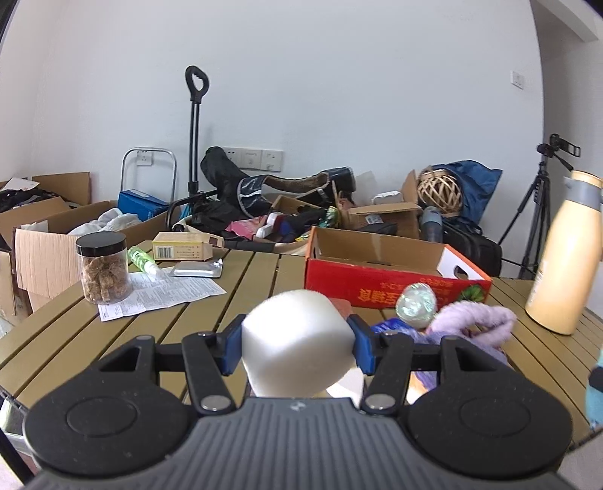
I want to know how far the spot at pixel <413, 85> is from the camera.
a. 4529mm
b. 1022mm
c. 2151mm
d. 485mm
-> b
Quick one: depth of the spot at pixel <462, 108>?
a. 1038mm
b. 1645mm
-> a
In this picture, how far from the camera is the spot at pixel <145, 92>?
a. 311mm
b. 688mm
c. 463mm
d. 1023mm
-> d
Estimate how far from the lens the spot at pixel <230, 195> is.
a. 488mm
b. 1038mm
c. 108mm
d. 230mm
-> b
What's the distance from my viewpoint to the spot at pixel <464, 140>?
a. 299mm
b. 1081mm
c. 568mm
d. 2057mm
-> b
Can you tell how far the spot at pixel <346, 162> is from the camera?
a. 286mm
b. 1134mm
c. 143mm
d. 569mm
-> b
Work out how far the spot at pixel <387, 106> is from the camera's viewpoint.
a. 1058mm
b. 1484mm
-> a
